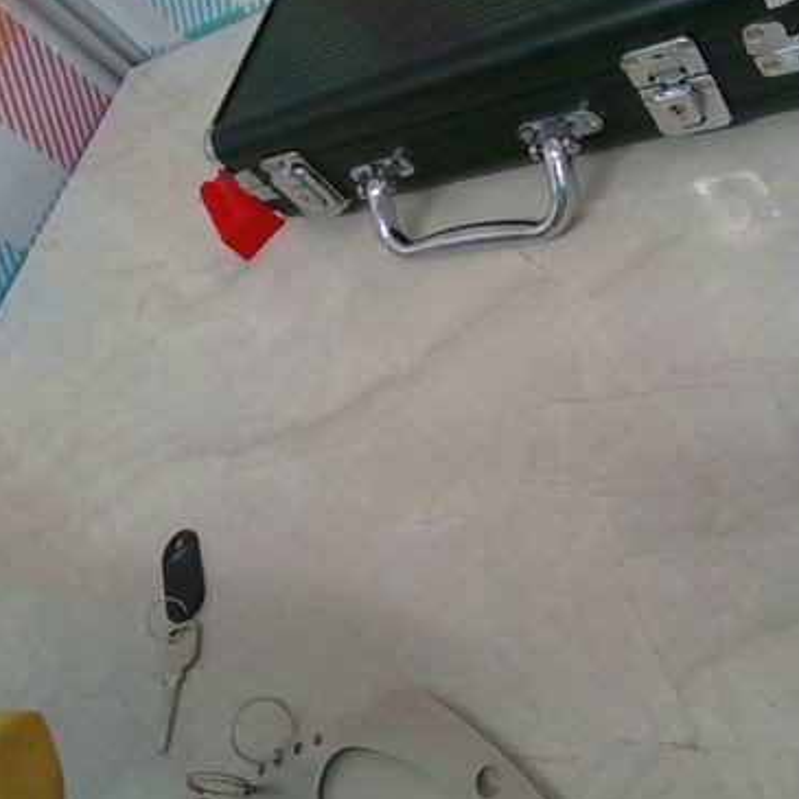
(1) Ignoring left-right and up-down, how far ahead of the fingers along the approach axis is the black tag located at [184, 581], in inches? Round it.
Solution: Roughly 10 in.
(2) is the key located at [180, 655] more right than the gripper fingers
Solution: No.
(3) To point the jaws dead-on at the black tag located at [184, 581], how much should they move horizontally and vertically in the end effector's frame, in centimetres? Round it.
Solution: Left: 13 cm, then down: 16 cm.
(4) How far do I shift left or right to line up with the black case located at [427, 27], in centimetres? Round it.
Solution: Left: 2 cm.
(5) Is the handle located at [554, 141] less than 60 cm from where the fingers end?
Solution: Yes.
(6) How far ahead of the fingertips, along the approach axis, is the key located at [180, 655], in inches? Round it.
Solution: Roughly 9 in.
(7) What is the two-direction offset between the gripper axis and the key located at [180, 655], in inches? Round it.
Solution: Left: 5 in, then down: 7 in.
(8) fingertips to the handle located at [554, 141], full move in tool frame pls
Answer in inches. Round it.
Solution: Right: 1 in, then up: 1 in, then forward: 11 in.
